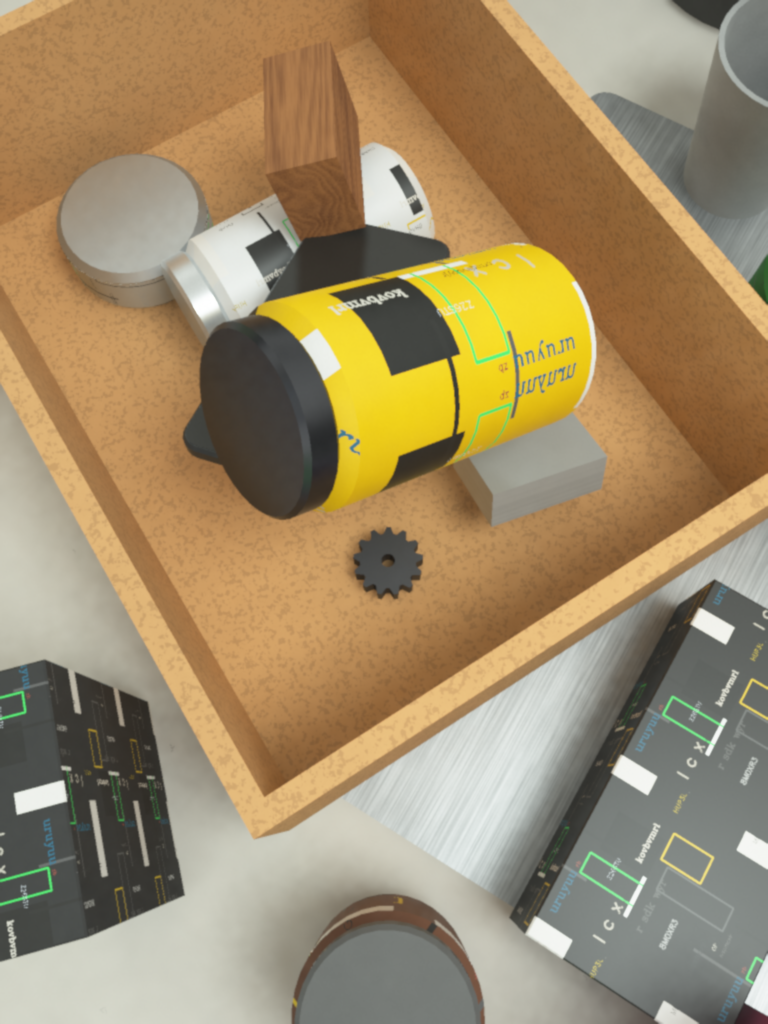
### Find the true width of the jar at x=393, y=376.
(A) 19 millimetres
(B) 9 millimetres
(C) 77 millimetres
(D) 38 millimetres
(C)

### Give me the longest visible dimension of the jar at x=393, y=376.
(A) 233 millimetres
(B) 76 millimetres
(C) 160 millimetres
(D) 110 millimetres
(C)

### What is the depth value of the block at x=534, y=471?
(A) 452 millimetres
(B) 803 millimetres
(A)

